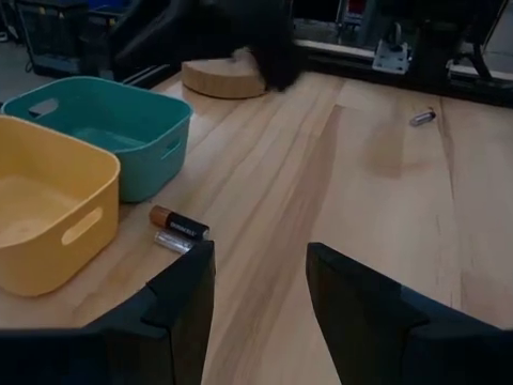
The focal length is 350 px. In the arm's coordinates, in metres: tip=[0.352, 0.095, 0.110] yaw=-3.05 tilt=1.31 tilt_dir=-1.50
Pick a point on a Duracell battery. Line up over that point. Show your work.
Duracell battery: at (165, 218)
Where the gripper would land: below the image
Error right in the image: about -0.053 m
Error up in the image: about 0.133 m
Image right, in the arm's axes = (cos(yaw), sin(yaw)) = (cos(-3.05), sin(-3.05)) = (-0.996, -0.091)
Image up, in the arm's axes = (-sin(yaw), cos(yaw)) = (0.091, -0.996)
Move = error right * image right + error up * image up = -0.053 * (-0.996, -0.091) + 0.133 * (0.091, -0.996) = (0.065, -0.128) m
New position = tip + move = (0.352, 0.095) + (0.065, -0.128) = (0.417, -0.033) m
Distance to move = sqrt(0.065^2 + (-0.128)^2) = 0.144 m
Already lined up (within 0.02 m)? 0.144 >= 0.02, so no
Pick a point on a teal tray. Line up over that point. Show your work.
Teal tray: at (131, 121)
Where the gripper would land: below the image
Error right in the image: about -0.106 m
Error up in the image: about 0.260 m
Image right, in the arm's axes = (cos(yaw), sin(yaw)) = (cos(-3.05), sin(-3.05)) = (-0.996, -0.091)
Image up, in the arm's axes = (-sin(yaw), cos(yaw)) = (0.091, -0.996)
Move = error right * image right + error up * image up = -0.106 * (-0.996, -0.091) + 0.260 * (0.091, -0.996) = (0.129, -0.249) m
New position = tip + move = (0.352, 0.095) + (0.129, -0.249) = (0.481, -0.154) m
Distance to move = sqrt(0.129^2 + (-0.249)^2) = 0.280 m
Already lined up (within 0.02 m)? 0.280 >= 0.02, so no
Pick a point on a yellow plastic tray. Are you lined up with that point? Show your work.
Yellow plastic tray: at (3, 188)
Where the gripper would land: below the image
Error right in the image: about -0.198 m
Error up in the image: about 0.168 m
Image right, in the arm's axes = (cos(yaw), sin(yaw)) = (cos(-3.05), sin(-3.05)) = (-0.996, -0.091)
Image up, in the arm's axes = (-sin(yaw), cos(yaw)) = (0.091, -0.996)
Move = error right * image right + error up * image up = -0.198 * (-0.996, -0.091) + 0.168 * (0.091, -0.996) = (0.212, -0.149) m
New position = tip + move = (0.352, 0.095) + (0.212, -0.149) = (0.564, -0.054) m
Distance to move = sqrt(0.212^2 + (-0.149)^2) = 0.259 m
Lined up (within 0.02 m)? 0.259 >= 0.02, so no
